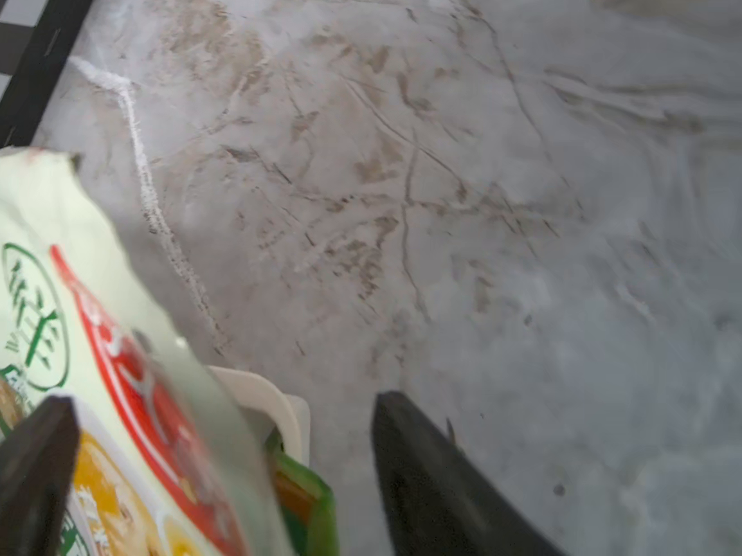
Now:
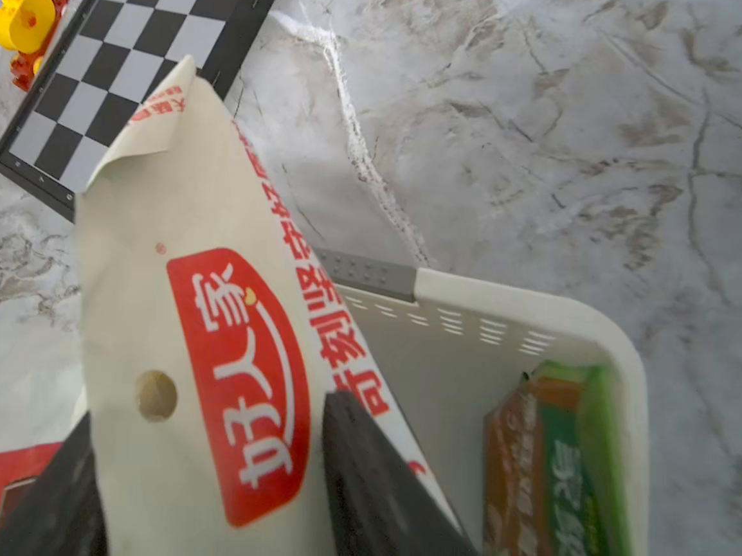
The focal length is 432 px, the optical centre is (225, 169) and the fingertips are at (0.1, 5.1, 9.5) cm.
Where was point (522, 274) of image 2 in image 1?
[282, 313]
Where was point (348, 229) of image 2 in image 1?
[141, 282]
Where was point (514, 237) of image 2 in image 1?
[276, 278]
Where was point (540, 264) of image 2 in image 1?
[296, 302]
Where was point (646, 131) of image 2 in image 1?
[373, 168]
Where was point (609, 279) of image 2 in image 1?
[347, 310]
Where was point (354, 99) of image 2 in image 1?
[146, 149]
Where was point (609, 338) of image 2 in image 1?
[273, 404]
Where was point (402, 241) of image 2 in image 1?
[187, 292]
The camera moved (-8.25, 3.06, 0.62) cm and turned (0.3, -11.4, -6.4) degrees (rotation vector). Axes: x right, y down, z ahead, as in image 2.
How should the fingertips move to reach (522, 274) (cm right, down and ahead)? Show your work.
In image 1: (282, 313)
Lens distortion: small
With the camera's turn undone = (282, 313) rotated by (-0.3, 11.4, 6.4) degrees = (355, 333)
Parallax in x = 355 - 522 = -167 px
Pixels from centre = 355 - 225 = 130 px
Depth = (focal length × move right - pixels from centre × move ahead) / parallax = (432 × (-8.25) - 130 × 0.62) / (-167) = (-3564 - 80.6) / (-167) = -3644.6 / (-167) = 21.8 cm
Right of the camera ≈ 15.0 cm
Down from the camera ≈ 5.0 cm
Offset = (right, down, depth) - fingertips = (15.0, 5.0, 21.8) - (0.1, 5.1, 9.5) = (14.9, -0.1, 12.3) cm
Between the fingers? no
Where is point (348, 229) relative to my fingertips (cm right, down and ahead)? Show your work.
In image 1: (141, 282)
Lens distortion: small
With the camera's turn undone = (141, 282) rotated by (-0.3, 11.4, 6.4) degrees = (216, 277)
Parallax in x = 216 - 348 = -132 px
Pixels from centre = 216 - 225 = -9 px
Depth = (focal length × move right - pixels from centre × move ahead) / parallax = (432 × (-8.25) - (-9) × 0.62) / (-132) = (-3564 - (-5.58)) / (-132) = -3558.42 / (-132) = 27.0 cm
Right of the camera ≈ 7.7 cm
Down from the camera ≈ 3.5 cm
Offset = (right, down, depth) - fingertips = (7.7, 3.5, 27.0) - (0.1, 5.1, 9.5) = (7.6, -1.6, 17.5) cm
Between the fingers? no
